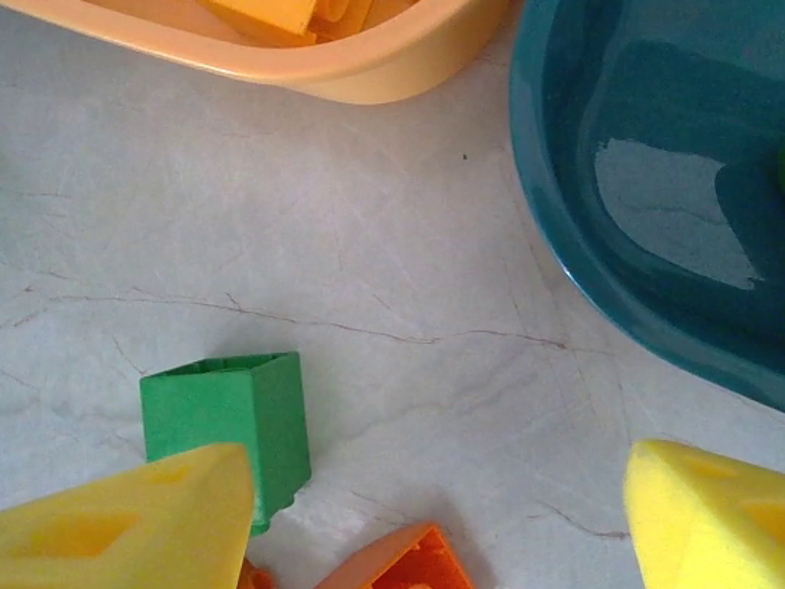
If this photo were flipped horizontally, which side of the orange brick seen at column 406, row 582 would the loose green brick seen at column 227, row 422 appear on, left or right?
right
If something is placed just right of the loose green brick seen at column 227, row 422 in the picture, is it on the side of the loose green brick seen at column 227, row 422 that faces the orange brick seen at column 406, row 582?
yes
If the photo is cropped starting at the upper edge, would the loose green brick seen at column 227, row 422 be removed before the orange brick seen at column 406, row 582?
yes
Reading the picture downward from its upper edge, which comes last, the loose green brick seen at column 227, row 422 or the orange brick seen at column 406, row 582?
the orange brick
